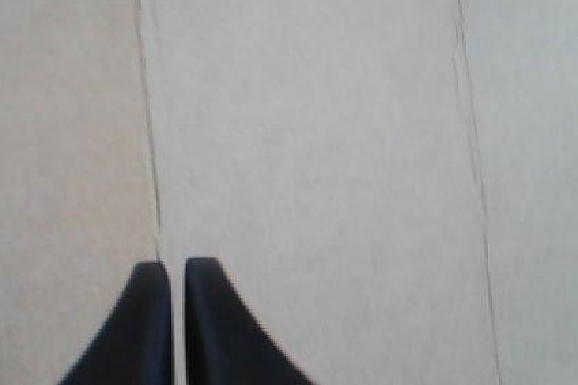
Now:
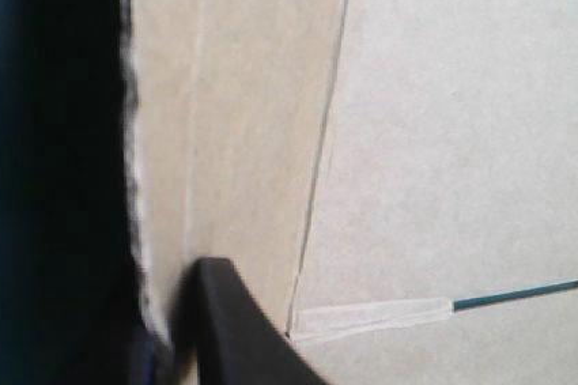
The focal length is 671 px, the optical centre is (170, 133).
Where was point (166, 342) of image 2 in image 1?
on the gripper
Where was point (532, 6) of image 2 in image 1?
[290, 248]
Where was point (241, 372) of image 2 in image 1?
on the gripper
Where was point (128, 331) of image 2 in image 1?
on the gripper
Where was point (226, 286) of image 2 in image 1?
on the gripper
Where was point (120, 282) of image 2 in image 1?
on the gripper
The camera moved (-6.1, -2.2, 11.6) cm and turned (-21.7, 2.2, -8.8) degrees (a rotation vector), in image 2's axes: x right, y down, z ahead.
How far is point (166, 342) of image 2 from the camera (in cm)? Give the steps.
Match in image 1: it moves with the camera, so can't triangulate
Depth: about 10.5 cm
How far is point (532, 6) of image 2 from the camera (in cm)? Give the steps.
Match in image 1: (290, 248)
Lens distortion: small
Corrected for the turn = (290, 248) rotated by (21.7, -2.2, 8.8) degrees = (264, 7)
Disparity in x = 264 - 532 = -268 px
Pixels from centre = 264 - 170 = 94 px
Depth = (focal length * move right - pixels from centre * move ahead) / disparity = (671 * (-6.1) - 94 * 11.6) / (-268) = (-4093.1 - 1090.4) / (-268) = -5183.5 / (-268) = 19.3 cm
